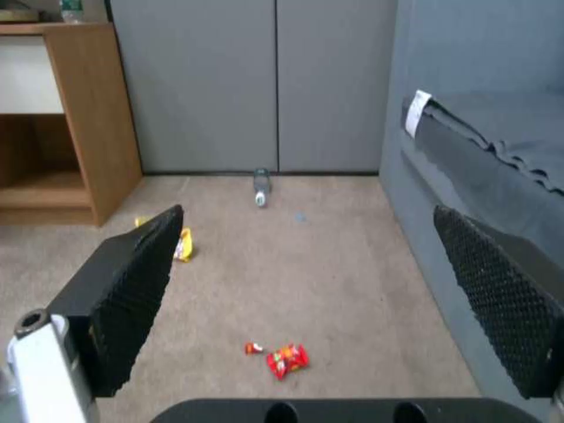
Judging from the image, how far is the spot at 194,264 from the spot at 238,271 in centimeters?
The straight-line distance between the spot at 194,264 and the spot at 238,271 is 12.8 cm.

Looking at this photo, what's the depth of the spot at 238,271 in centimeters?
The spot at 238,271 lies at roughly 76.8 cm from the camera.

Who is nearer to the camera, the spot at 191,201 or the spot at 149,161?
For the spot at 191,201 versus the spot at 149,161, closer to the camera is the spot at 191,201.

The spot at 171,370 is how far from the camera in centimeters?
The distance between the lens and the spot at 171,370 is 55.2 cm.

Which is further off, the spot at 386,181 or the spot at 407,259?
Of the spot at 386,181 and the spot at 407,259, the more distant from the viewpoint is the spot at 386,181.

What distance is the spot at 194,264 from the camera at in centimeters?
The distance from the camera to the spot at 194,264 is 79.5 cm.

